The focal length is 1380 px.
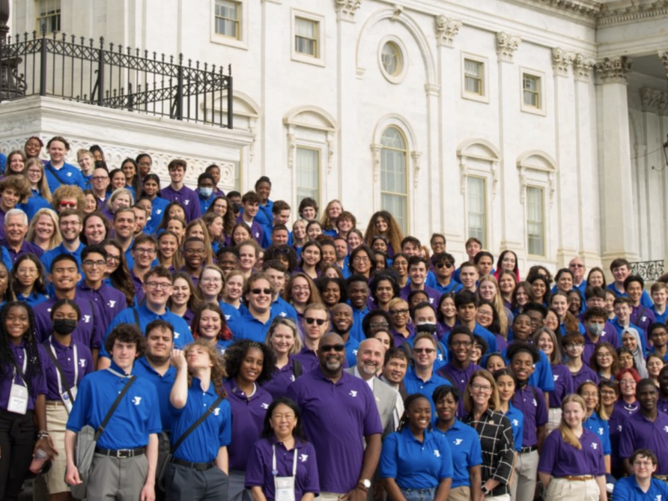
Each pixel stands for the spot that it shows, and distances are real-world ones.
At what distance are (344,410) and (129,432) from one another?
195 cm

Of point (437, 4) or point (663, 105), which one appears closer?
point (437, 4)

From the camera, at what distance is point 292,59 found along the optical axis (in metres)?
31.8

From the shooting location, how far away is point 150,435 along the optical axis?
1012 centimetres

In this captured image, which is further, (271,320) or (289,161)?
(289,161)

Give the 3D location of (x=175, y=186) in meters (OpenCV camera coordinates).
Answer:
(-2.05, -0.82, 17.88)

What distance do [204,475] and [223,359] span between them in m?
1.03

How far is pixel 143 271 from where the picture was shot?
13.0 m

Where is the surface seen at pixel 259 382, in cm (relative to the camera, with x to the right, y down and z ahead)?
(-61, 108, 1132)

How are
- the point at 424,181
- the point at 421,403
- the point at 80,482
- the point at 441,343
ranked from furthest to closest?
1. the point at 424,181
2. the point at 441,343
3. the point at 421,403
4. the point at 80,482

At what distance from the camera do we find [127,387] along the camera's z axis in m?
10.0

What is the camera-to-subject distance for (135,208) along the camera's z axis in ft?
49.8

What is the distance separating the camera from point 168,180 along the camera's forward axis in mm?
21036

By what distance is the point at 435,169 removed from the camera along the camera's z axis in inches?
1398

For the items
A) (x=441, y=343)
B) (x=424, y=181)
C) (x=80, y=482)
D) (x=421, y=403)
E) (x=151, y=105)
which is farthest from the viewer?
(x=424, y=181)

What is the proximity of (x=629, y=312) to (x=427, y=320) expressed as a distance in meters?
4.78

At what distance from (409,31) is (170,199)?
728 inches

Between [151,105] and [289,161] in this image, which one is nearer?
[151,105]

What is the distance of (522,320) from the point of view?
15290mm

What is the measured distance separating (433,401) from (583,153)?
93.5 feet

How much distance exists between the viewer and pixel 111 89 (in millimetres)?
22968

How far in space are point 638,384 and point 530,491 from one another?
2.04 m

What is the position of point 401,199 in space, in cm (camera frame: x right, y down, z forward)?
(169, -129, 3488)
